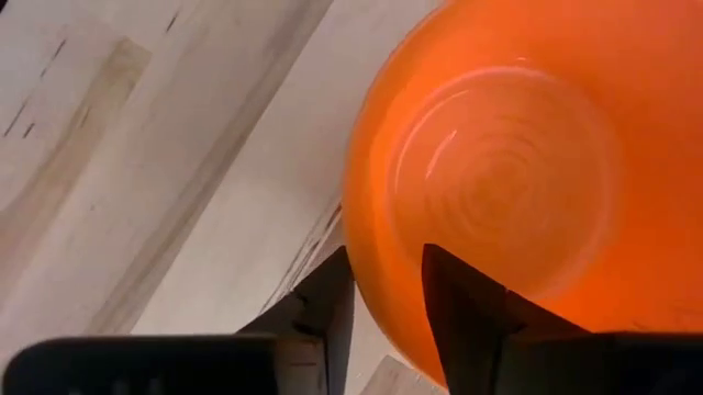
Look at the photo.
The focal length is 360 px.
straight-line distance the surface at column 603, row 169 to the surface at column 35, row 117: 21 cm.
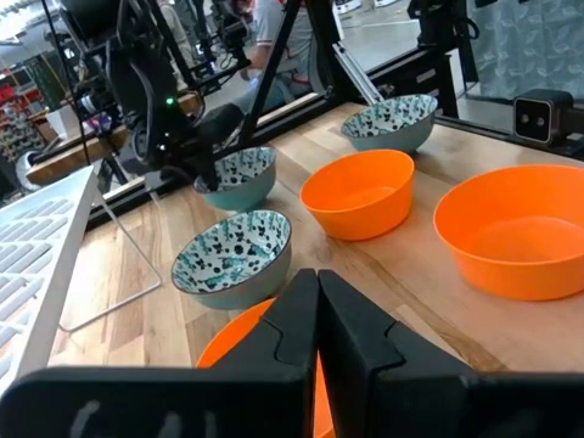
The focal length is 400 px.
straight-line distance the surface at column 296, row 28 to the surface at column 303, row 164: 33 cm.
